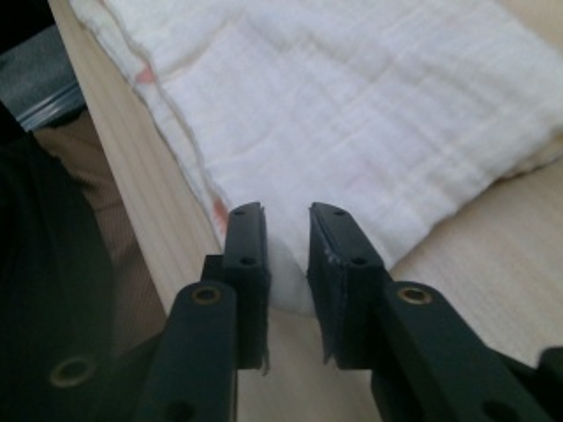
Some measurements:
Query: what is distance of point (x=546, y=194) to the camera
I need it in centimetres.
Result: 12.8 centimetres
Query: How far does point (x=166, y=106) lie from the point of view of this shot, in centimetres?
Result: 17.9 centimetres
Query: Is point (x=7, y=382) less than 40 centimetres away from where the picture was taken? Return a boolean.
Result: true
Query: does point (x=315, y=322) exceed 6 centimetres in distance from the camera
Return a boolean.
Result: true
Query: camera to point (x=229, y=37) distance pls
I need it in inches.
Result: 7.3 inches
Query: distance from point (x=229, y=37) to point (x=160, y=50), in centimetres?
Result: 3.5 centimetres
